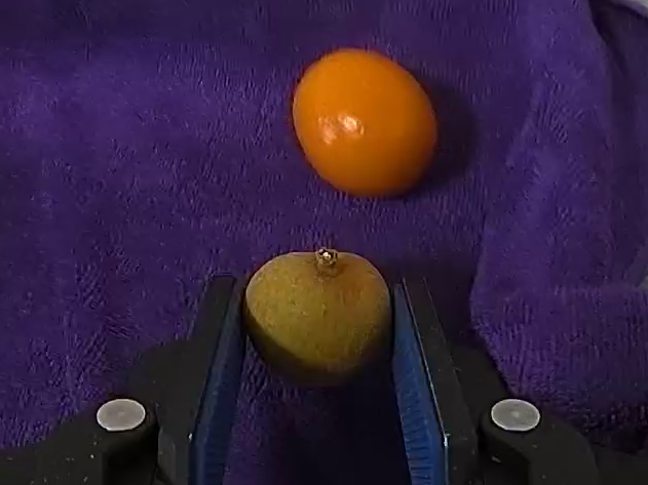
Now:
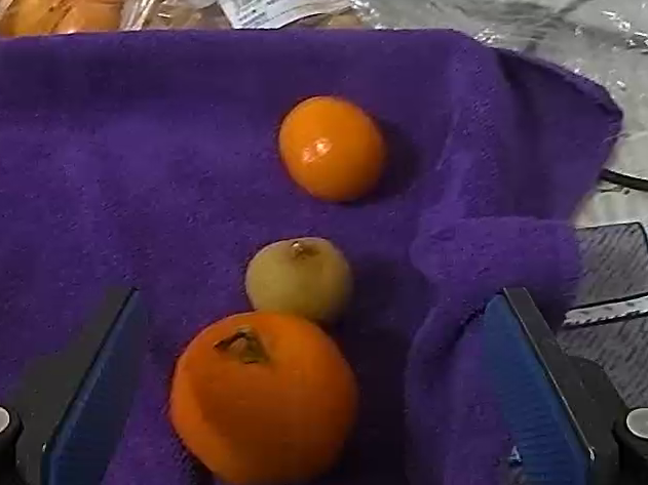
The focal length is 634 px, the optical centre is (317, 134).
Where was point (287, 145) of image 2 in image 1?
[303, 113]
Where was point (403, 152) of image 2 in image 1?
[458, 125]
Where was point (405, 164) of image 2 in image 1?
[460, 142]
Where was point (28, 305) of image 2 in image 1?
out of view
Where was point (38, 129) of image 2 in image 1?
out of view
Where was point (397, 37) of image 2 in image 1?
out of view
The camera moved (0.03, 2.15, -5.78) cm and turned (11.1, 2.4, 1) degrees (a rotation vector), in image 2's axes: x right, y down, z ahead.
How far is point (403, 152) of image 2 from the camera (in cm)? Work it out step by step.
Same point in image 1: (458, 125)
Lens distortion: small
With the camera's turn undone = (458, 125) rotated by (-11.1, -2.4, -1) degrees = (433, 246)
Shift in y = 246 − 152 = 94 px
Pixels from centre = 246 − 134 = 112 px
Depth = (focal length × move down − pixels from centre × move ahead) / shift = (634 × 2.15 − 112 × (-5.78)) / 94 = (1363.1 − (-647.36)) / 94 = 2010.46 / 94 = 21.4 cm
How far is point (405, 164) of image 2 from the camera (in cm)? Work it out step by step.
Same point in image 1: (460, 142)
Lens distortion: small
With the camera's turn undone = (460, 142) rotated by (-11.1, -2.4, -1) degrees = (436, 264)
Shift in y = 264 − 164 = 100 px
Pixels from centre = 264 − 134 = 130 px
Depth = (focal length × move down − pixels from centre × move ahead) / shift = (634 × 2.15 − 130 × (-5.78)) / 100 = (1363.1 − (-751.4)) / 100 = 2114.5 / 100 = 21.1 cm
